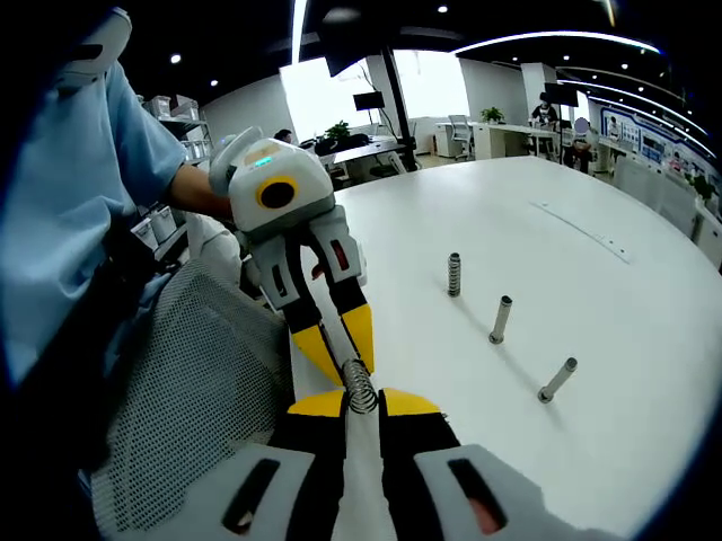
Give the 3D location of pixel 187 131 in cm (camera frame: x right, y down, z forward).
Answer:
(-223.6, -186.6, 192.6)

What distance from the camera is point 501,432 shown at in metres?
0.145

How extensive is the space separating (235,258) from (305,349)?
881mm

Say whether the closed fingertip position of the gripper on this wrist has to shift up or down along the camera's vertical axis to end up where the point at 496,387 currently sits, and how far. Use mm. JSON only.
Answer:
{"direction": "down", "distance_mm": 39}

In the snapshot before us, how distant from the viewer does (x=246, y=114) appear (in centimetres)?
316.1

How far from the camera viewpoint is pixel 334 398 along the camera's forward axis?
0.094 meters

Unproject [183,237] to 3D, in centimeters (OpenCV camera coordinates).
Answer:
(-152.8, -35.1, 155.3)

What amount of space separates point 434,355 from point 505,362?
7.5 centimetres

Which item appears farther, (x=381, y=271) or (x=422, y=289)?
(x=381, y=271)

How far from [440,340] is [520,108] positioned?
6.166 meters

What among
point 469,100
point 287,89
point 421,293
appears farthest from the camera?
point 469,100

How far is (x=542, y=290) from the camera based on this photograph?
252mm

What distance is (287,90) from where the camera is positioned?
3.101 meters

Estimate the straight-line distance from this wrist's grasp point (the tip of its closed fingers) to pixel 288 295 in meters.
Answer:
0.086

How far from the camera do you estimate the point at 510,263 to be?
0.309 meters

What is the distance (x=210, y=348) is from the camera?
0.673ft

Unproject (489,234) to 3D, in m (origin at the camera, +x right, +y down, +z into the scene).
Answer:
(0.220, -0.078, 0.377)

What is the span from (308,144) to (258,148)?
3040 mm

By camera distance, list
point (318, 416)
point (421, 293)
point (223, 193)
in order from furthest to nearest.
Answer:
1. point (421, 293)
2. point (223, 193)
3. point (318, 416)

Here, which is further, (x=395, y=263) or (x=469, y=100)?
(x=469, y=100)

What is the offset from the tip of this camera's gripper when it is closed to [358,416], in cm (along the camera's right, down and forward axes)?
(-1.0, 6.4, 6.6)

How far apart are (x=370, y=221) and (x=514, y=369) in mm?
409

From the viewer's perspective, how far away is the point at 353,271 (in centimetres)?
16.8

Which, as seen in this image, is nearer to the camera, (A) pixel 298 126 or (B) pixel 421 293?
(B) pixel 421 293

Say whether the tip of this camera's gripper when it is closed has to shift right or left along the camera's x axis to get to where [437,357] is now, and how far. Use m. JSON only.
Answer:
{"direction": "right", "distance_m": 0.069}

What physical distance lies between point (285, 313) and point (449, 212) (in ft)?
1.402

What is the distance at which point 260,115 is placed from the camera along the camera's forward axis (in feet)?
10.612
